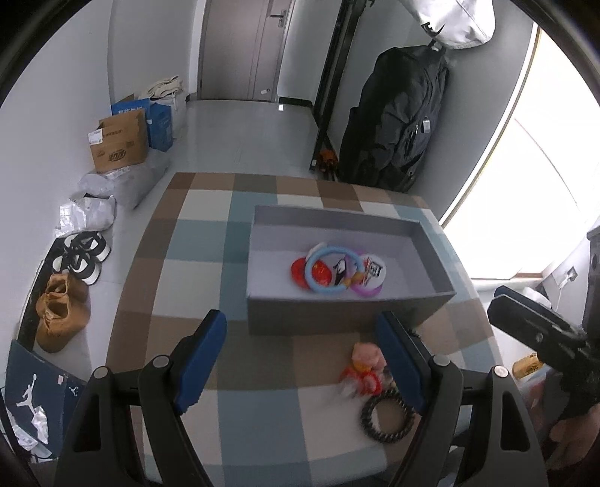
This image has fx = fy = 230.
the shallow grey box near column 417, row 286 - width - 11 centimeters
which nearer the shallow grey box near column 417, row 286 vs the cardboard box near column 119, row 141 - The shallow grey box
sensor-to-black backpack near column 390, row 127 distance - 44 centimeters
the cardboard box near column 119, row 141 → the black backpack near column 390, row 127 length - 102 centimeters
